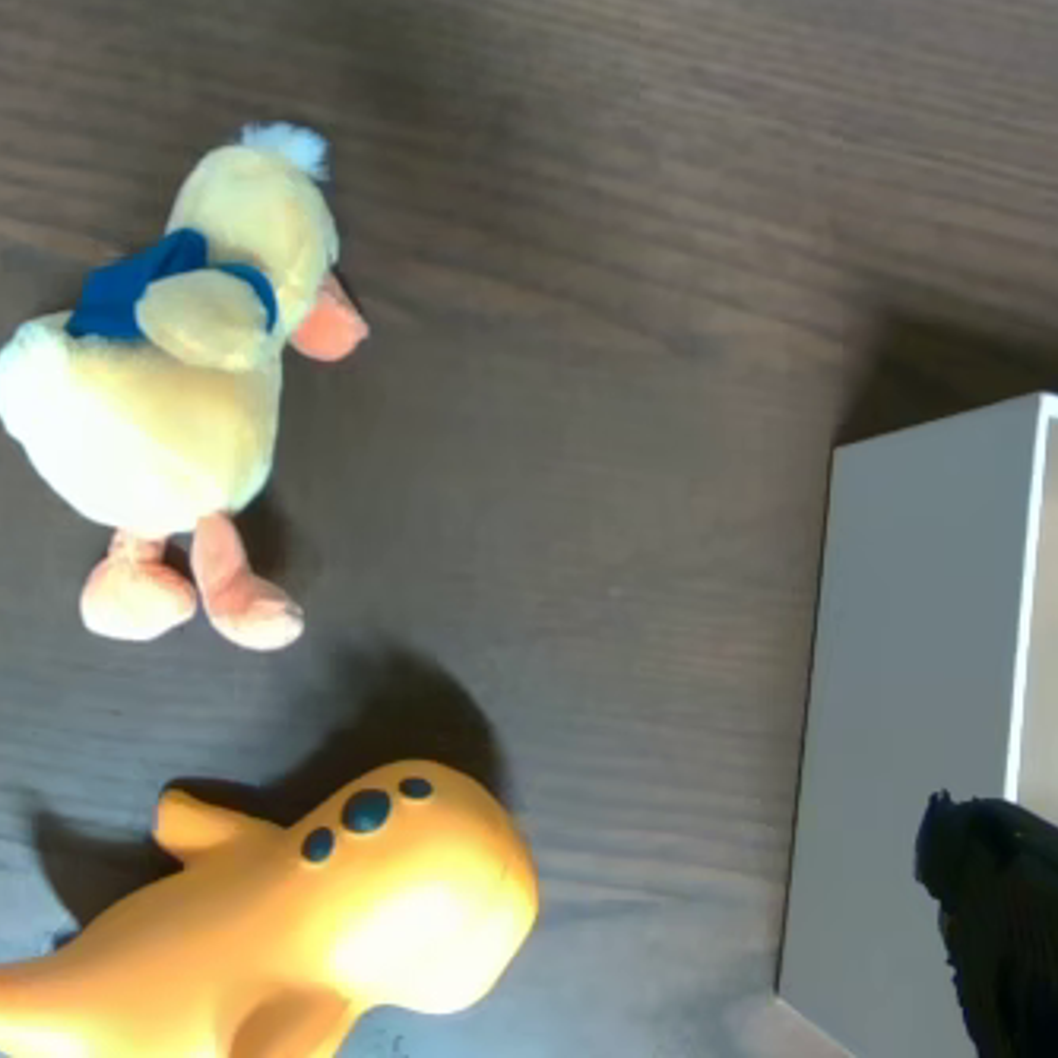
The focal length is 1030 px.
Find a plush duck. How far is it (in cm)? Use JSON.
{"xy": [137, 378], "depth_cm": 26.3}
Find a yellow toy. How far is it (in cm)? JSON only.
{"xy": [350, 913], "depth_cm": 25.8}
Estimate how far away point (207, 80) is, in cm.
33.7
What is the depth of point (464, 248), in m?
0.346
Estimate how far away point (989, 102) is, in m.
0.388
